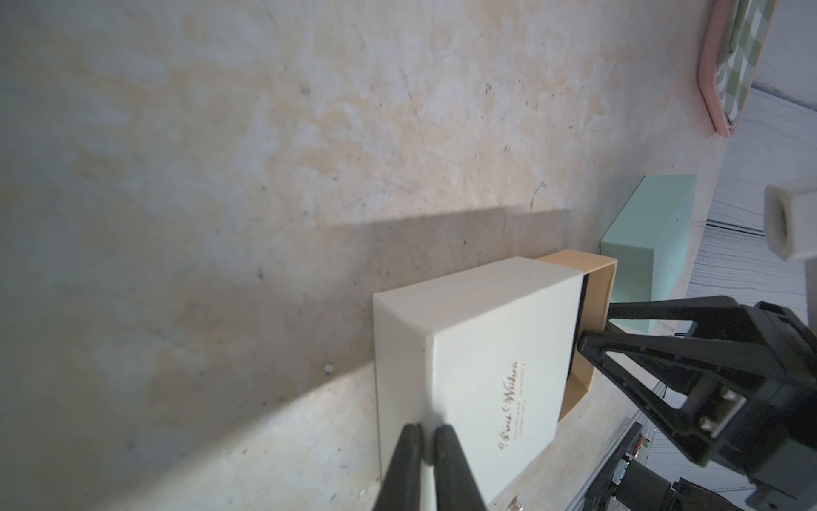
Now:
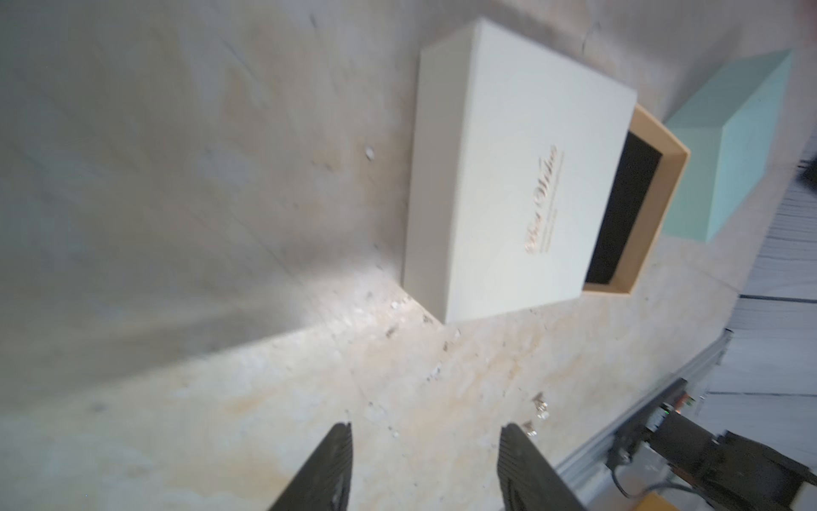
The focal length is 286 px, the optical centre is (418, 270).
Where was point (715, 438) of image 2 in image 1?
[672, 486]
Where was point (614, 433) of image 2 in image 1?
[585, 495]
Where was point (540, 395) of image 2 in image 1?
[515, 499]
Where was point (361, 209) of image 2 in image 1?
[321, 422]
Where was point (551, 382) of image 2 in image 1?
[524, 482]
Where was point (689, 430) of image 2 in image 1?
[649, 480]
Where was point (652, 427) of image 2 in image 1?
[617, 480]
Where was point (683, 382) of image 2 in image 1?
[639, 426]
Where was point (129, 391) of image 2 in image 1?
out of view
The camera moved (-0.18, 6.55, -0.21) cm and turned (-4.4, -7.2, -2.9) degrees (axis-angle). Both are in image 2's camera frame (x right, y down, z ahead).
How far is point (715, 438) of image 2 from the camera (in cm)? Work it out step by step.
In image 1: (672, 486)
Lens distortion: small, but non-square pixels can throw off triangulation
Depth by eye ~ 37.3 cm
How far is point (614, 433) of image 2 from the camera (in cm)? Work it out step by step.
In image 1: (585, 495)
Lens distortion: small, but non-square pixels can throw off triangulation
Depth by eye ~ 37.3 cm
